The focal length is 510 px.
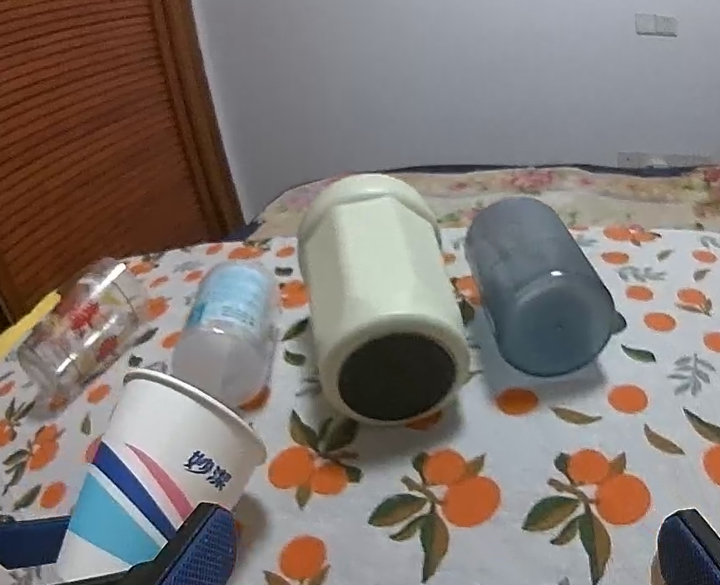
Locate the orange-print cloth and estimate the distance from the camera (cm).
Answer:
[545,560], 16.3 cm

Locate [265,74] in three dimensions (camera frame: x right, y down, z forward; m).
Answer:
(-0.459, -1.005, 2.192)

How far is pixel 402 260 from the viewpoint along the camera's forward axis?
0.786 feet

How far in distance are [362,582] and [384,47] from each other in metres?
2.154

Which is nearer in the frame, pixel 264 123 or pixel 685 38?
pixel 685 38

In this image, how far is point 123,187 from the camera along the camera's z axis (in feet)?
3.628

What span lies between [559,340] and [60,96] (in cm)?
109.9

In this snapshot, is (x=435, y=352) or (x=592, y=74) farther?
(x=592, y=74)

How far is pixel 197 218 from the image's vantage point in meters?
1.379

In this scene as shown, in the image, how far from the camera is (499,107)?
6.524 feet

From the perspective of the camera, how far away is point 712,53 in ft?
5.118

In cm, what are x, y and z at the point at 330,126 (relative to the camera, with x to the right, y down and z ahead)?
(-15.3, -75.2, 224.8)

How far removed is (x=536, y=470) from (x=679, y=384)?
9.5 cm

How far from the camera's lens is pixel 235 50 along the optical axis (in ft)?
7.091

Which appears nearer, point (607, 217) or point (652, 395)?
point (652, 395)

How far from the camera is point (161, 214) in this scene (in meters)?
1.234

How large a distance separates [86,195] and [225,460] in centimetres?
102.7

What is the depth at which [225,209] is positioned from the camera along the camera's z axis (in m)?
1.510
